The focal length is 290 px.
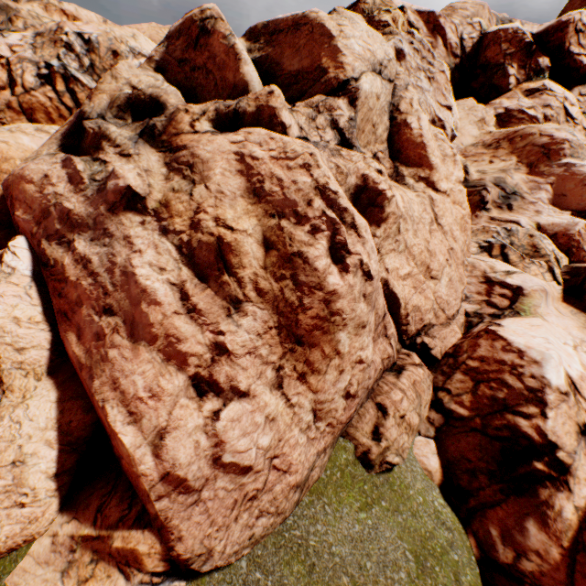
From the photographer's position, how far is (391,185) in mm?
7457

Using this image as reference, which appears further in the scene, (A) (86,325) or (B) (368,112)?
(B) (368,112)

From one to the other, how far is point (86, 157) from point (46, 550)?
23.9 ft

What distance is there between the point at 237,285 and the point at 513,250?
11.2 metres

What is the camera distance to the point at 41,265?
19.8ft

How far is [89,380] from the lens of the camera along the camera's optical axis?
4.92m

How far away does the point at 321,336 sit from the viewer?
16.6 feet

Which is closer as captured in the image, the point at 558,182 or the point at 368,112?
the point at 368,112

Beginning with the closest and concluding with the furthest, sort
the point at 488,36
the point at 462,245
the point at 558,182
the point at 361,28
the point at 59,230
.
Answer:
1. the point at 59,230
2. the point at 361,28
3. the point at 462,245
4. the point at 558,182
5. the point at 488,36

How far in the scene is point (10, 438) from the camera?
4812 mm

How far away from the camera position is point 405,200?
783 centimetres

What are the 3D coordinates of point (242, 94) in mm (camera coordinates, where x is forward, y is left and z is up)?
(7672, 1331, 5191)

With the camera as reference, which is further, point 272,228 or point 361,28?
point 361,28

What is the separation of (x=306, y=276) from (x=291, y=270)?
28 cm

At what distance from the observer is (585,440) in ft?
19.4

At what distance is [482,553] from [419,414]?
100 inches

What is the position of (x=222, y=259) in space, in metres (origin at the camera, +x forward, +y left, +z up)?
(5.08, 1.23, 0.58)

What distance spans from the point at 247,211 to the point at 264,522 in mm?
5518

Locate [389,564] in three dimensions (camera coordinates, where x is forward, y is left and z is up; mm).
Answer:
(5141, -1695, -4763)

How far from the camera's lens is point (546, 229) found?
1264 cm

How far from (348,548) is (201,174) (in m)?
7.43

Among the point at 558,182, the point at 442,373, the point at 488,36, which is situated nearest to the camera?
the point at 442,373

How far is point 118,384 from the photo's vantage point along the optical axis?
4770 mm
